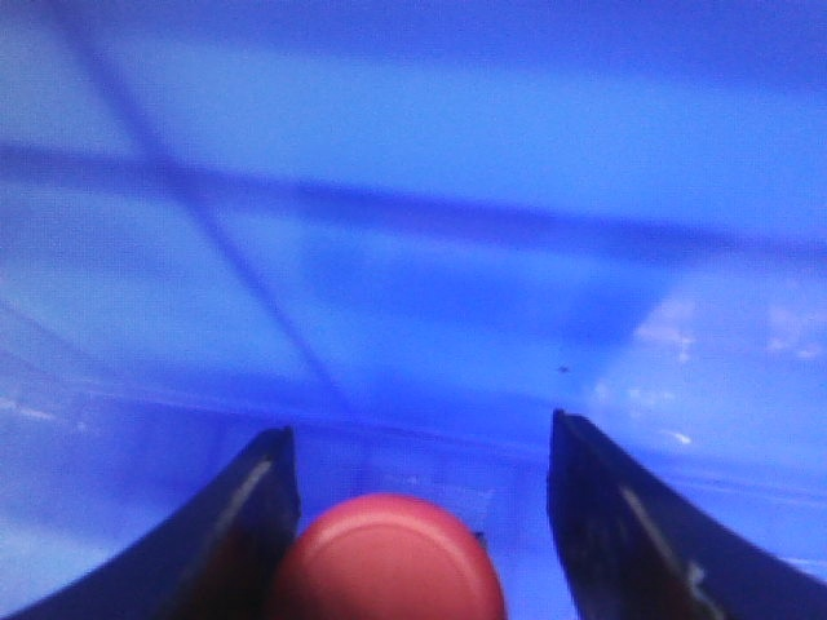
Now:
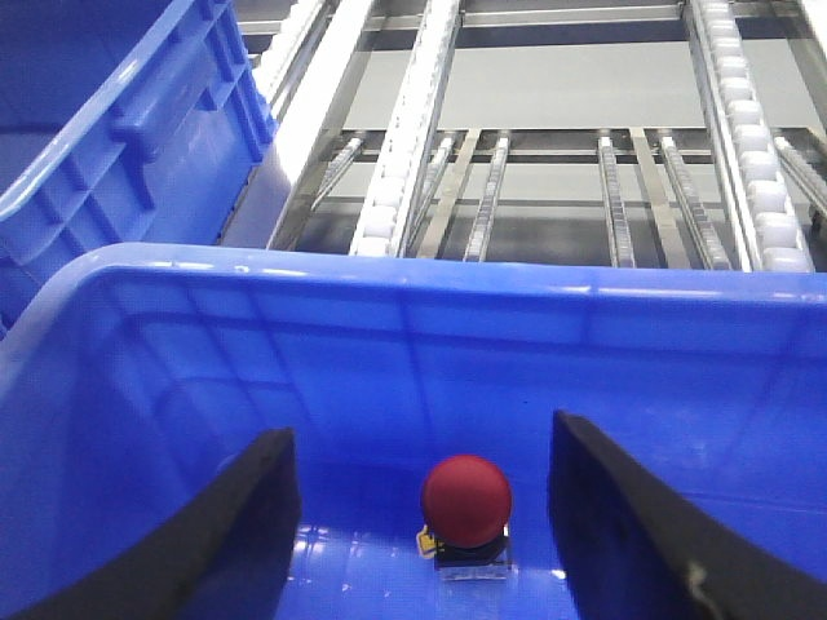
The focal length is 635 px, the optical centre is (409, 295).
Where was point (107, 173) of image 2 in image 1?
out of view
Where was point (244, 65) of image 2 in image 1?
out of view
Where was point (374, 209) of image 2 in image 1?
out of view
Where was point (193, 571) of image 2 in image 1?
on the gripper
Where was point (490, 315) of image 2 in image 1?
[555, 82]
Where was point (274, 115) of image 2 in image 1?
out of view
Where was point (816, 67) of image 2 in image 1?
out of view
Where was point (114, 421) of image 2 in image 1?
out of view
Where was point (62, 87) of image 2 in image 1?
out of view
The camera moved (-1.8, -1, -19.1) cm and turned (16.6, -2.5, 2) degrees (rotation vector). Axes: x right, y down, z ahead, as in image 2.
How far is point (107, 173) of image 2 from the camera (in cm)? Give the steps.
Match in image 1: out of view, so can't triangulate
Depth by eye ≈ 36.6 cm
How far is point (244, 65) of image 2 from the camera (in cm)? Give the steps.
Match in image 1: out of view, so can't triangulate
Depth by eye ≈ 52.2 cm
